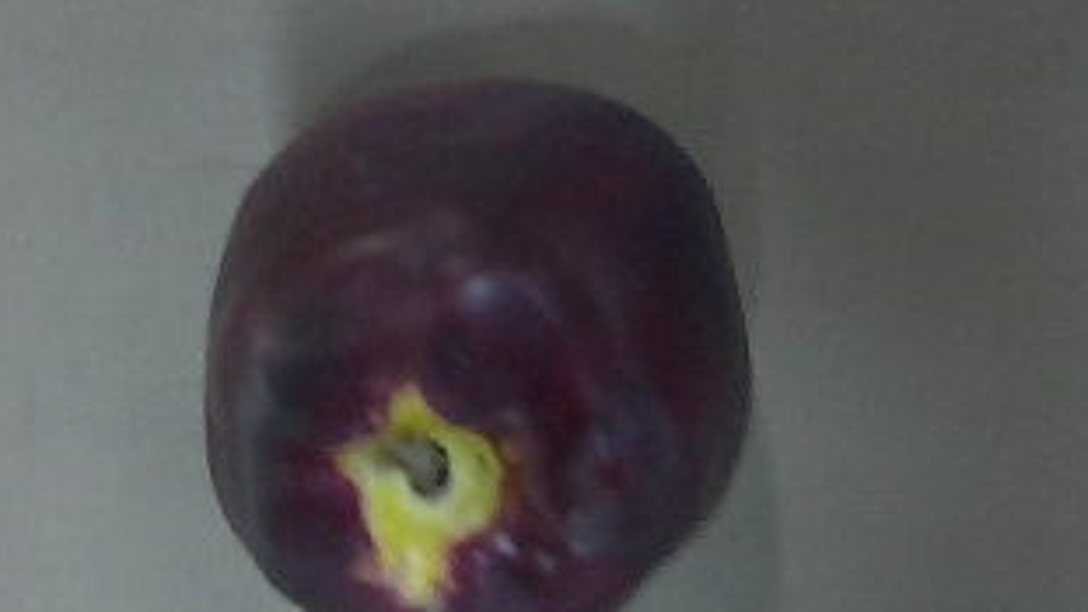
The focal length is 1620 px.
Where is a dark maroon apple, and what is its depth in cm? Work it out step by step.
Position in the image: (481, 347)
Opposite edges: (208, 384), (746, 384)
Span in pixels = 746 - 208 = 538 px
True span ≈ 7.3 cm
Depth = focal length × true span / span in pixels = 1620 × 7.3 / 538 = 22.0 cm
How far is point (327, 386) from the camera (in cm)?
20.1
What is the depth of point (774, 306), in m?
0.249
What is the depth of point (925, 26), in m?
0.241
